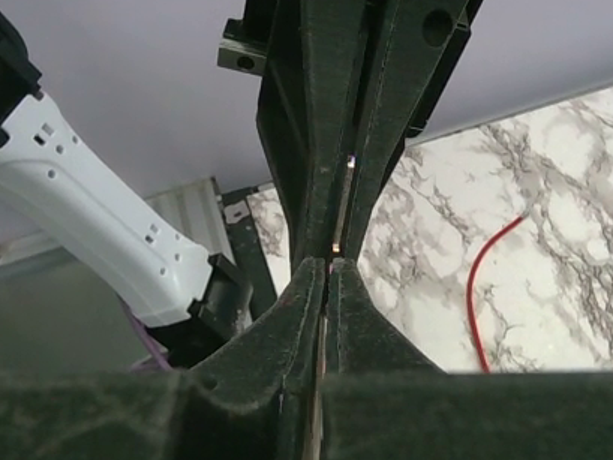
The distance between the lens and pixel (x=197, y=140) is 748 mm.
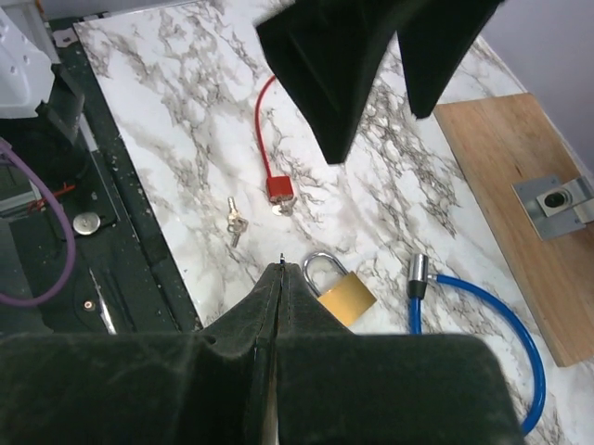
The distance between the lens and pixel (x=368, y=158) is 567 mm.
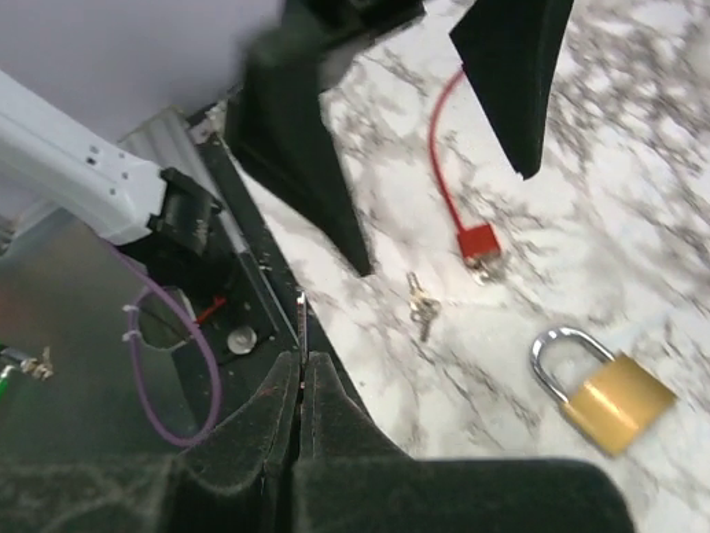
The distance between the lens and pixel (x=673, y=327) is 431 mm.
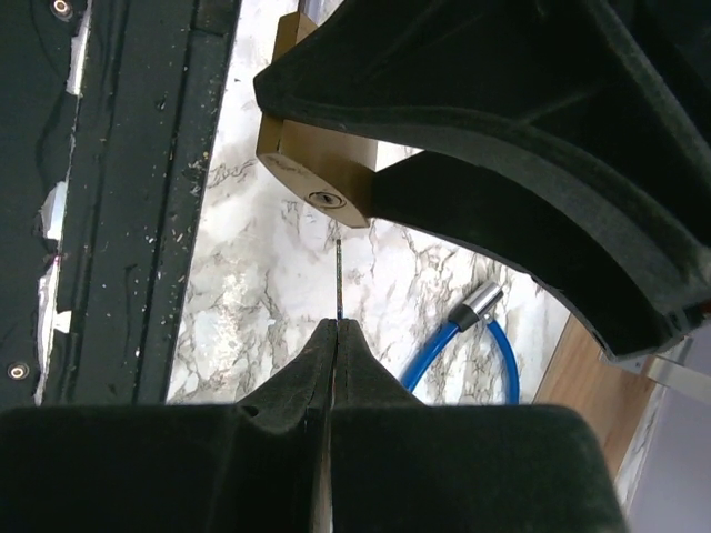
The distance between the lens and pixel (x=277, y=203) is 357 mm.
